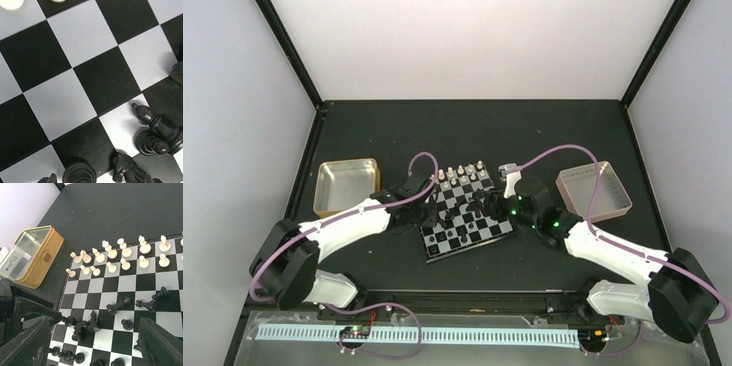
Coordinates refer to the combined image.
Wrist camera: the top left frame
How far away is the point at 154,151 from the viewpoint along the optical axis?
5.08 inches

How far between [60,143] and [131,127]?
0.145 ft

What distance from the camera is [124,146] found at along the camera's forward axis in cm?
14.4

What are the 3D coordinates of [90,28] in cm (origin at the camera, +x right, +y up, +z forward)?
(-0.1, 3.7, 14.6)

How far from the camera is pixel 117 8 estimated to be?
15.0 centimetres

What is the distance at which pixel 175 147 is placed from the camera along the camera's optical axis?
13.1 centimetres

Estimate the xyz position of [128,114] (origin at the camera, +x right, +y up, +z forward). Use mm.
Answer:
(22, -14, 146)

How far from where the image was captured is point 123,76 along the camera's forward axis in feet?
0.482

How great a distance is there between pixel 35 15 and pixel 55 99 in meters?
0.049

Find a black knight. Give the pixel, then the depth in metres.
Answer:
[128,174], 0.134 metres

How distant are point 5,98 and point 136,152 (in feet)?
0.272

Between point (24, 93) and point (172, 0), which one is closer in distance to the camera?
point (24, 93)

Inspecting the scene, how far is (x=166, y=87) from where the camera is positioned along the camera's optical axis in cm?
15.2

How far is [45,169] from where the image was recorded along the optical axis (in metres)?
0.135

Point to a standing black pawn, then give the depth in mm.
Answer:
(80, 180), 124 mm

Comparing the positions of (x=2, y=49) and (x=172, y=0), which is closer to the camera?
(x=2, y=49)

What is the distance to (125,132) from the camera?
14.4 centimetres

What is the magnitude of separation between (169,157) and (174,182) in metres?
0.016

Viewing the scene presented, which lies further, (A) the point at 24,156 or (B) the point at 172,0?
(B) the point at 172,0
